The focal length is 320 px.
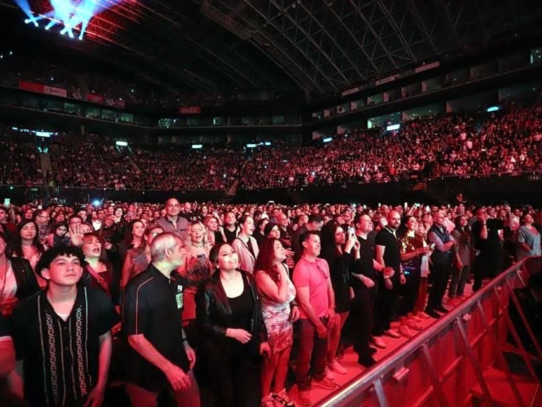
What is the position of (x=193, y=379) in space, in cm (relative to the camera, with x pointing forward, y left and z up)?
(236, 58, -131)

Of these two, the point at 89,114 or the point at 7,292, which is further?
the point at 89,114

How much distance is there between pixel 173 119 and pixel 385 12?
1103 inches

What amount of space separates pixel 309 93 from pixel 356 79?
18.3ft

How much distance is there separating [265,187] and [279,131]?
15.2 m

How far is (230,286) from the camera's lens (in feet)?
8.96

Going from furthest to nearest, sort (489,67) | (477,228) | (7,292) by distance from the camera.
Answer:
(489,67) → (477,228) → (7,292)

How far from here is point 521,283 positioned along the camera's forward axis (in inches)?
168

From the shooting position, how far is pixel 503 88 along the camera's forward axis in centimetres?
2331

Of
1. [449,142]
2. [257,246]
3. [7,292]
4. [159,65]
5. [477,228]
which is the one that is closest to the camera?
[7,292]

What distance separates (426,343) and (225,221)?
4.38m

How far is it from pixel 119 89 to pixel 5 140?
52.1 ft

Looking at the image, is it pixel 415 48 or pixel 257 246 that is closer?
pixel 257 246

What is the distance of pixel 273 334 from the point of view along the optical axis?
296 cm

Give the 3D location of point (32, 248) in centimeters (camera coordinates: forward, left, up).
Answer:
(398, 306, -58)

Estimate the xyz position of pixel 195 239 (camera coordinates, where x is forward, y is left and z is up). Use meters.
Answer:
(4.04, 0.97, -0.46)

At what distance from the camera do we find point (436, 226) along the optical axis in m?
5.97

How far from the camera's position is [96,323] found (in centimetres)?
204

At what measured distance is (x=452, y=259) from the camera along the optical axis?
6.21 metres

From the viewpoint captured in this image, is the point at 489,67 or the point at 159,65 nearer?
the point at 489,67

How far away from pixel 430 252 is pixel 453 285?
1461mm

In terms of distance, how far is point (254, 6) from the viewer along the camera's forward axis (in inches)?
906

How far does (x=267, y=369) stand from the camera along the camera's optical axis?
298 cm
